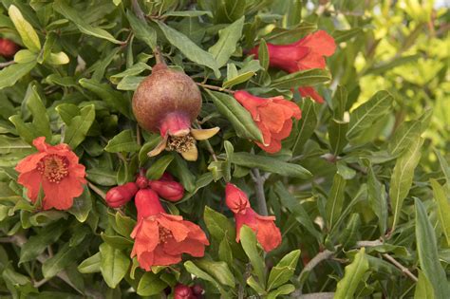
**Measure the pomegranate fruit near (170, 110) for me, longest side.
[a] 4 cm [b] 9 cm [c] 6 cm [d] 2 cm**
c

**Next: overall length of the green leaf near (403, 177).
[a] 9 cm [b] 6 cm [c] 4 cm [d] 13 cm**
b

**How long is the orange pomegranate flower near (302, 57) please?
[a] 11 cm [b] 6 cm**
b

